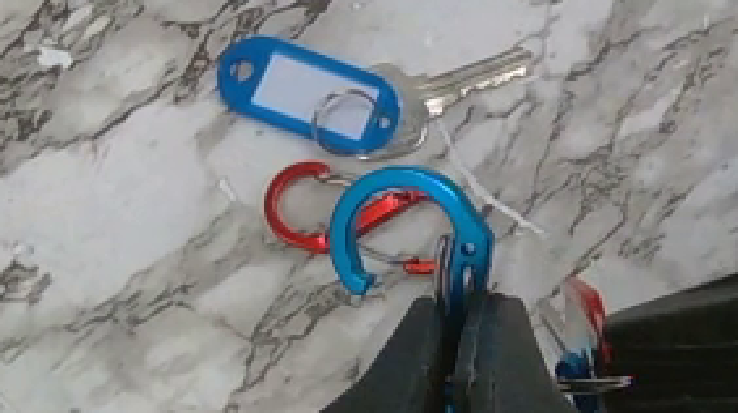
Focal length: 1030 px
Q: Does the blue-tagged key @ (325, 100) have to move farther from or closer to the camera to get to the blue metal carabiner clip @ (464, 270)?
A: closer
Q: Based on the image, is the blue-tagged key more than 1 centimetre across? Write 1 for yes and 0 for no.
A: 1
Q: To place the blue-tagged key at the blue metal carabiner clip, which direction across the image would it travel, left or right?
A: right
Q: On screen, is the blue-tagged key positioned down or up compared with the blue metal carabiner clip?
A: up
